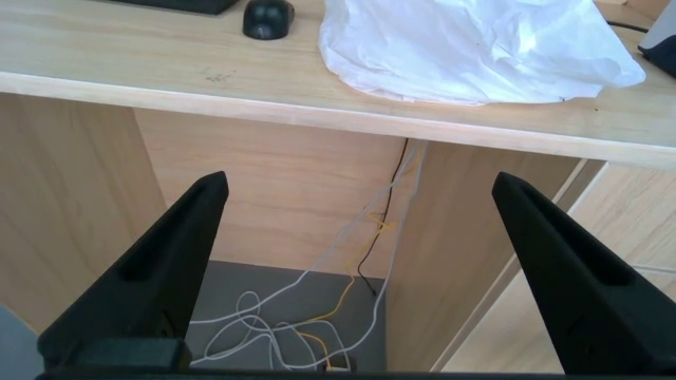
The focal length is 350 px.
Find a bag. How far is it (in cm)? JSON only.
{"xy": [476, 48], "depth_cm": 25.8}
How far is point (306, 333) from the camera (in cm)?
109.5
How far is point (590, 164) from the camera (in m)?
0.30
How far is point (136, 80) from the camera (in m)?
0.28
